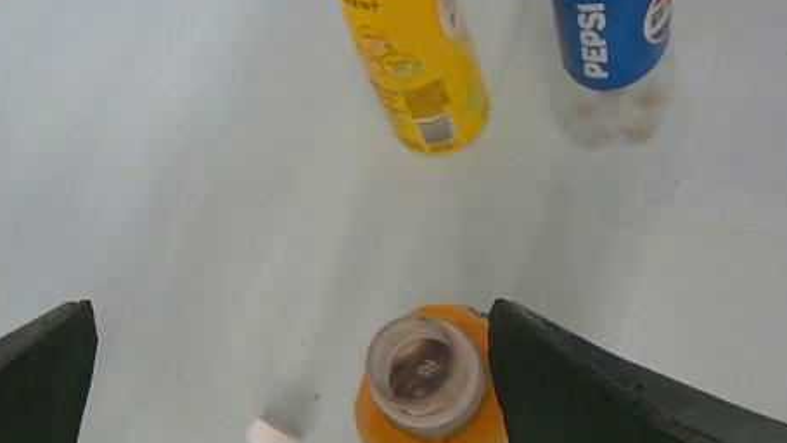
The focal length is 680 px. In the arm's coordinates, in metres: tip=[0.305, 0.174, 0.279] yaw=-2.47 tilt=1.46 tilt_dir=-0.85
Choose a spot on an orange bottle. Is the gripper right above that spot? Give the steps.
Orange bottle: pixel (431, 430)
Going straight down, the gripper lands at: (382, 403)
Offset right in the image ≈ 0.012 m
Offset up in the image ≈ -0.007 m
Image right, in the arm's axes = (cos(yaw), sin(yaw)) = (cos(-2.47), sin(-2.47)) = (-0.783, -0.622)
Image up, in the arm's axes = (-sin(yaw), cos(yaw)) = (0.622, -0.783)
Move = offset right × image right + offset up × image up = 0.012 × (-0.783, -0.622) + (-0.007) × (0.622, -0.783) = (-0.014, -0.002) m
New position = tip + move = (0.305, 0.174) + (-0.014, -0.002) = (0.291, 0.172) m
Length of the move = √((-0.014)² + (-0.002)²) = 0.014 m
Lined up (within 0.02 m)? 0.014 < 0.02, so yes
